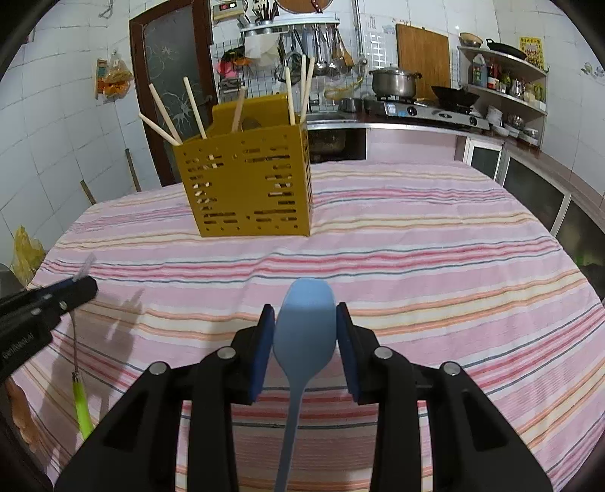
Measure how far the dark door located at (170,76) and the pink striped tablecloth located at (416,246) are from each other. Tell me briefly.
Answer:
Close to 177.4 cm.
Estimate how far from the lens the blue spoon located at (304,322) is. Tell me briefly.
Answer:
11.0 cm.
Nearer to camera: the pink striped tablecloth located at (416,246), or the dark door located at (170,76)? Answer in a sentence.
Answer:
The pink striped tablecloth is closer to the camera.
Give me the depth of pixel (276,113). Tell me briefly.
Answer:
26.0 cm or so.
